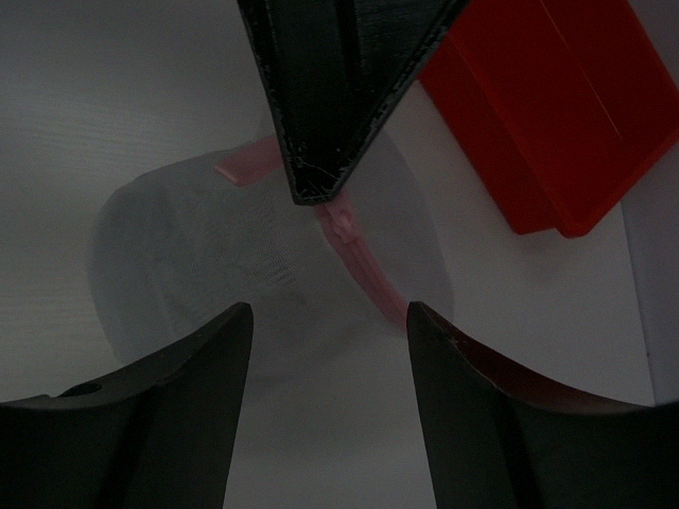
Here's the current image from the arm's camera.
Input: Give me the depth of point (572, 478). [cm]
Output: 5.4cm
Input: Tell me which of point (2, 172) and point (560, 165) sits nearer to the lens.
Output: point (2, 172)
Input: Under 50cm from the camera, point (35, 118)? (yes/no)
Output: yes
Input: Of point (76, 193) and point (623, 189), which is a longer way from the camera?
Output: point (623, 189)
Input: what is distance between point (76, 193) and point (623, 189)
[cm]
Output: 50.0cm
